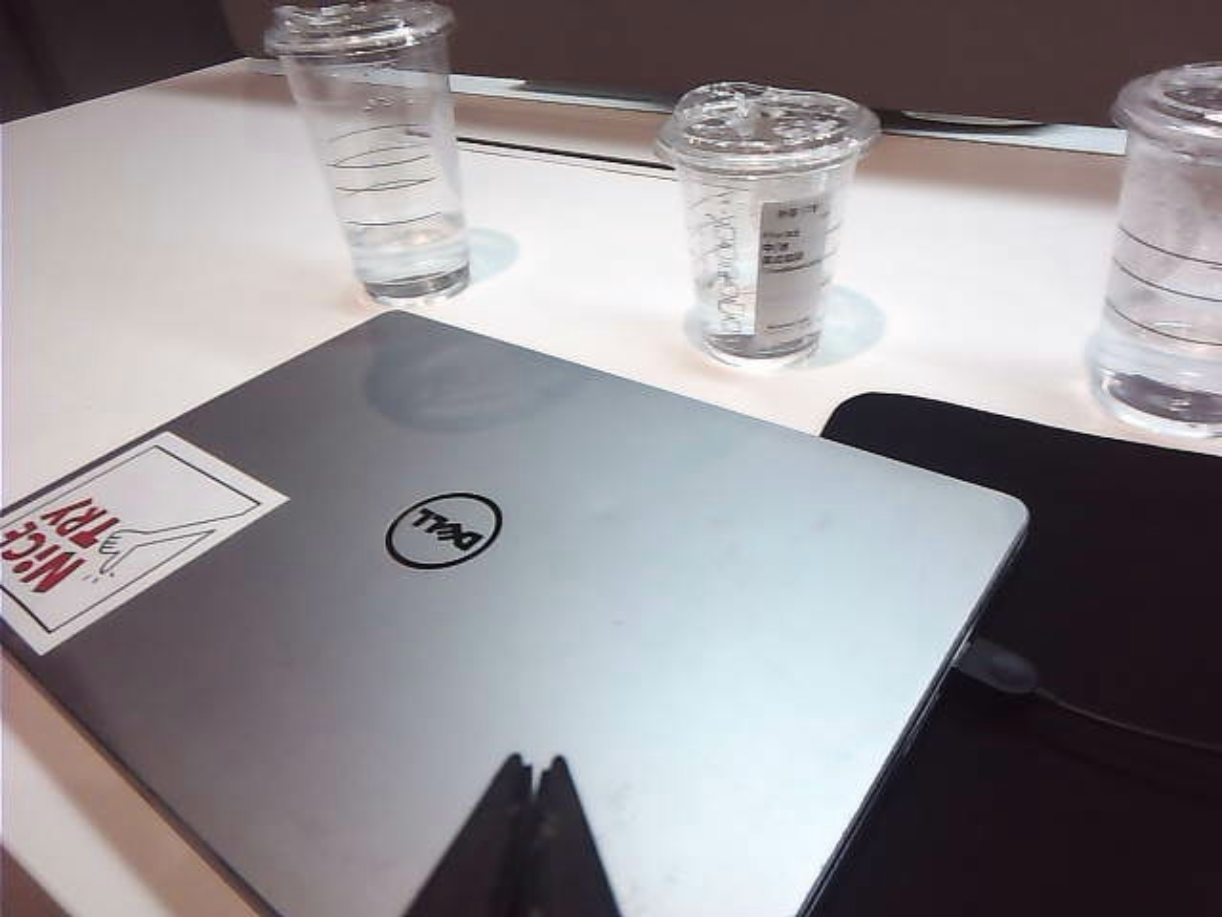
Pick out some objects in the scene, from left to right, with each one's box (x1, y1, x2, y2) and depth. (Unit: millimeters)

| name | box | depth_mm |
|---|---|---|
| silver laptop | [2, 313, 1025, 917] | 271 |
| clear plastic cup | [265, 0, 470, 304] | 422 |
| clear plastic cup | [657, 82, 878, 365] | 350 |
| black mouse pad | [811, 394, 1222, 917] | 219 |
| black cable | [955, 638, 1222, 757] | 239 |
| clear plastic cup | [1090, 63, 1222, 437] | 338 |

